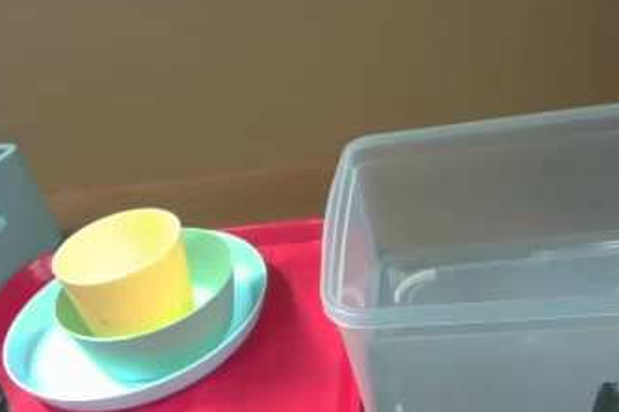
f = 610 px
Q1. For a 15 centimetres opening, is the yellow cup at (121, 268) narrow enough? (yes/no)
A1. Yes

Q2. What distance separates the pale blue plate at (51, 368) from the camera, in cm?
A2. 39.8 centimetres

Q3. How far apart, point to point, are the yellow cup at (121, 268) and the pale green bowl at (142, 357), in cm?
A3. 5.2 centimetres

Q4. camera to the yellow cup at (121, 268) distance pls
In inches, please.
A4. 13.7 inches

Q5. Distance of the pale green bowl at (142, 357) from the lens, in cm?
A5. 34.5 centimetres

